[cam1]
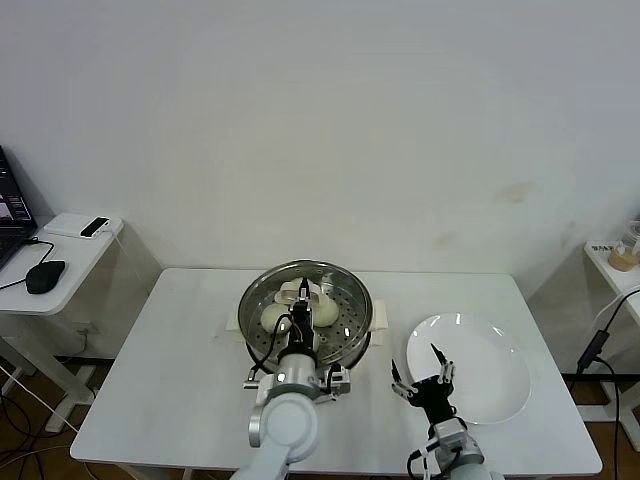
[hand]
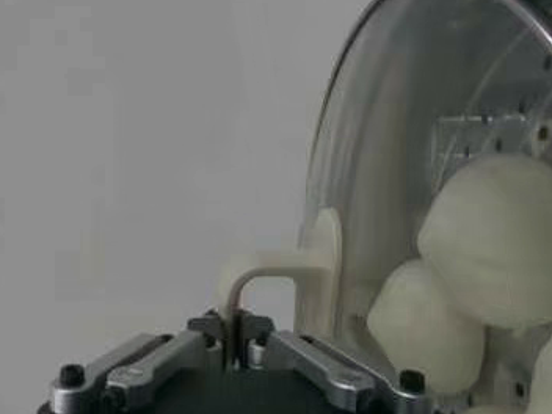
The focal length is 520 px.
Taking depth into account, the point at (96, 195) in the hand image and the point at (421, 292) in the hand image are 35.0 centimeters apart.
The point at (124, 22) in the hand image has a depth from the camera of 47.4 centimeters.
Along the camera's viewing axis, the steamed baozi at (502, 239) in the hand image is 23.0 centimeters out.
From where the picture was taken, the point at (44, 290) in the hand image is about 51.8 centimeters away.
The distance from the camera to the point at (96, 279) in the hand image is 52.6 centimeters.
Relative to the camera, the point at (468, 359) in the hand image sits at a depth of 27.4 centimeters.
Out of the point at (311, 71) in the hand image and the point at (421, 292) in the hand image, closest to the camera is the point at (421, 292) in the hand image.
